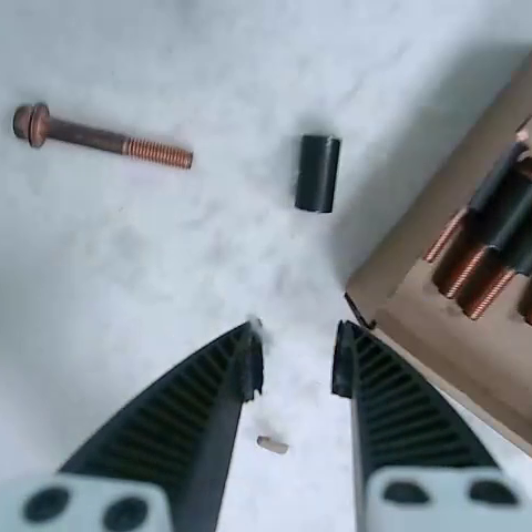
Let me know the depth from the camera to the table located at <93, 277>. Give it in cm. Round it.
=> I'd say 23 cm.
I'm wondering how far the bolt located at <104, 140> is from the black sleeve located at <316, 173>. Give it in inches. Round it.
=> They're about 4 in apart.
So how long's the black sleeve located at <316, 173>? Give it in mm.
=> Approximately 33 mm.
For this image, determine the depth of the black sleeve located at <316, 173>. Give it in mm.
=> About 214 mm from the camera.
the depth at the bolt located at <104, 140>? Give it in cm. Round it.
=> Somewhere near 21 cm.
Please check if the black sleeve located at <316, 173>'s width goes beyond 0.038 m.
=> no
